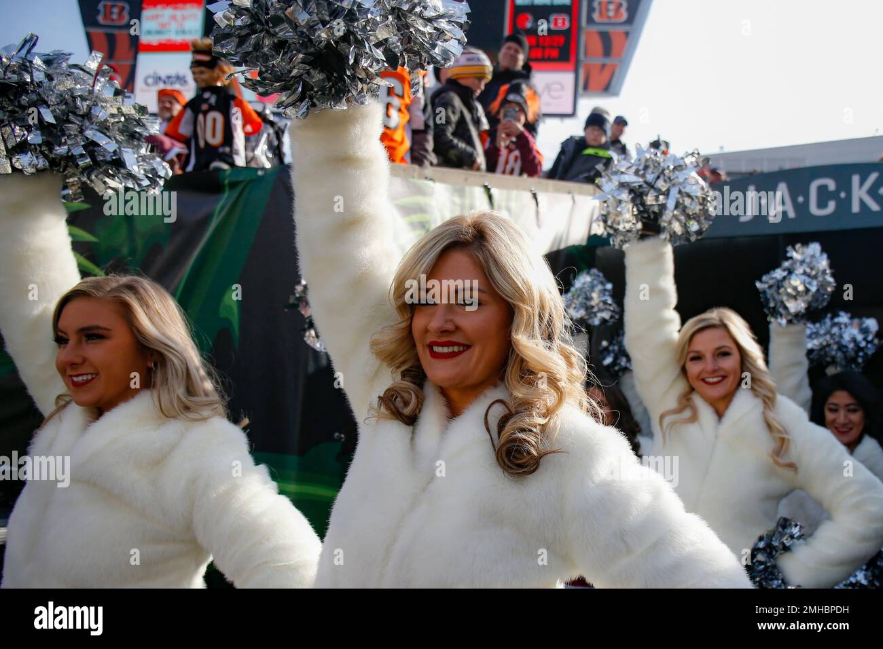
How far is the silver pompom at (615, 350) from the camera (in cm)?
507.8
